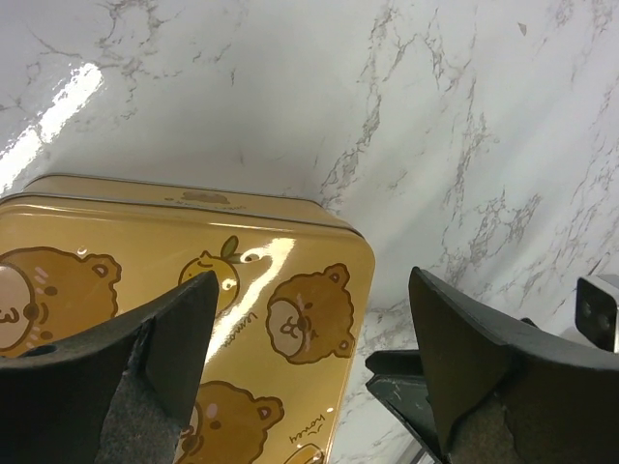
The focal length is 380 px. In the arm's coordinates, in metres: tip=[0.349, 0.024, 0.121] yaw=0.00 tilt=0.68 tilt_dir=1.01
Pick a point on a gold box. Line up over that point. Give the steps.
Gold box: at (93, 246)
Where the gripper would land: (275, 245)
Offset right in the image: about -0.080 m
Offset up in the image: about 0.009 m
Image right, in the arm's axes = (cos(yaw), sin(yaw)) = (cos(0.00), sin(0.00)) = (1.000, 0.000)
Image up, in the arm's axes = (-sin(yaw), cos(yaw)) = (0.000, 1.000)
Move = offset right * image right + offset up * image up = -0.080 * (1.000, 0.000) + 0.009 * (0.000, 1.000) = (-0.080, 0.009) m
Target = tip + move = (0.349, 0.024) + (-0.080, 0.009) = (0.269, 0.033) m
Length of the move = sqrt((-0.080)^2 + 0.009^2) = 0.081 m
Lined up before moving (within 0.02 m)? 0.081 >= 0.02, so no
